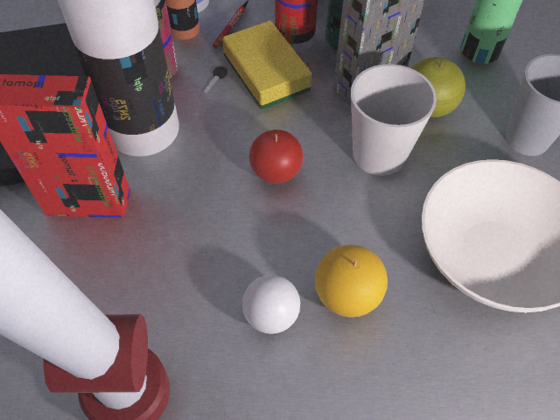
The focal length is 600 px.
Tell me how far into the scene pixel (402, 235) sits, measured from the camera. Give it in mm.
659
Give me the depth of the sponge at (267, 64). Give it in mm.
757
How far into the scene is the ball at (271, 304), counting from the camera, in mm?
555
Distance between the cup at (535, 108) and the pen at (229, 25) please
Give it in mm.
418
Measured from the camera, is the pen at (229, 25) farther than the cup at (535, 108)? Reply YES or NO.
YES.
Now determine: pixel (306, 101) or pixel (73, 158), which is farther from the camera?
pixel (306, 101)
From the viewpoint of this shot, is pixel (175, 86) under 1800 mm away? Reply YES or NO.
YES.
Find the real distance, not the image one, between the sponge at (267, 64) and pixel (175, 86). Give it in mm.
124
